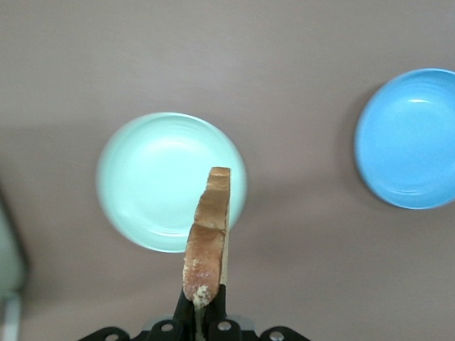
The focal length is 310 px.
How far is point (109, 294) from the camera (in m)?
0.500
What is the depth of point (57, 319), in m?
0.505
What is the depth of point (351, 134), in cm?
46.5
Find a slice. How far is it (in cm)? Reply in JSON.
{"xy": [208, 241], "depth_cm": 14.1}
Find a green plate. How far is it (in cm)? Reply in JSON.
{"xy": [155, 181], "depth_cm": 46.7}
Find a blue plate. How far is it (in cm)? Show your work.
Location: (418, 138)
Endpoints: (416, 70), (416, 209)
Size in the image = 209 − 70 = 139 px
Actual size ≈ 19.9 cm
Distance = focal length × actual size ÷ size in the image = 310 × 19.9 ÷ 139 = 44.4 cm
